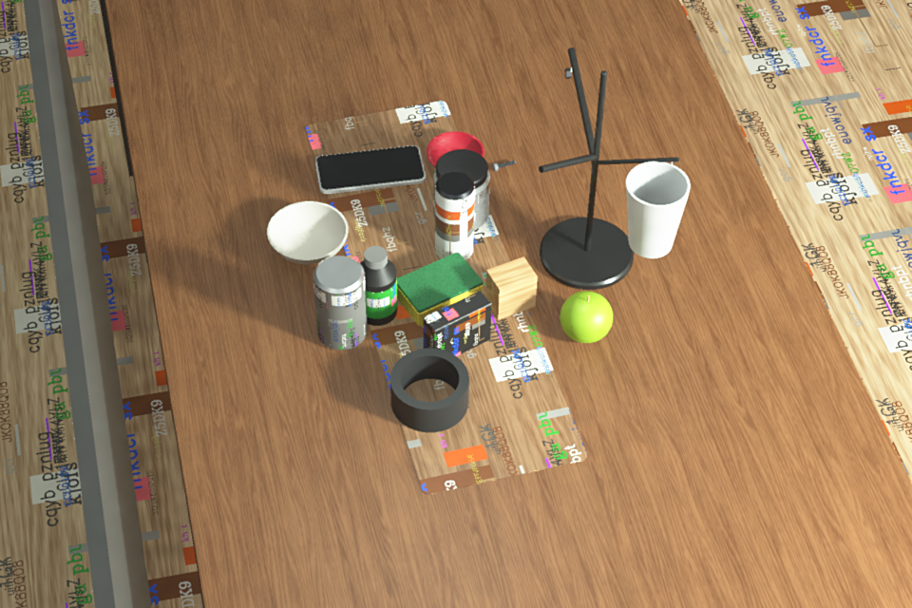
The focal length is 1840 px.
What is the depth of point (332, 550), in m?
2.24
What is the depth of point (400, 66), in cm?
282.3
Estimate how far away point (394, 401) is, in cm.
235.3
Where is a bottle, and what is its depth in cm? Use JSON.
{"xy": [379, 287], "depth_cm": 241.8}
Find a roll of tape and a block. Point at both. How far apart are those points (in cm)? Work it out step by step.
Roll of tape: at (429, 369), depth ~ 240.1 cm
Block: at (511, 288), depth ~ 244.9 cm
Offset across the image ~ 15.2 cm
Depth offset = 244.9 - 240.1 = 4.8 cm
Total distance = sqrt(offset across the image**2 + depth offset**2) = sqrt(15.2**2 + 4.8**2) = 15.9 cm
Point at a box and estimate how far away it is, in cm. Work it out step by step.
Pixel: (459, 325)
Edge pixels: (423, 345), (490, 311)
Size in the image = sqrt((490 - 423)**2 + (345 - 311)**2) = 75 px
Real size ~ 9.9 cm
Distance from the camera = focal length * real size / size in the image = 1840 * 9.9 / 75 = 242.9 cm
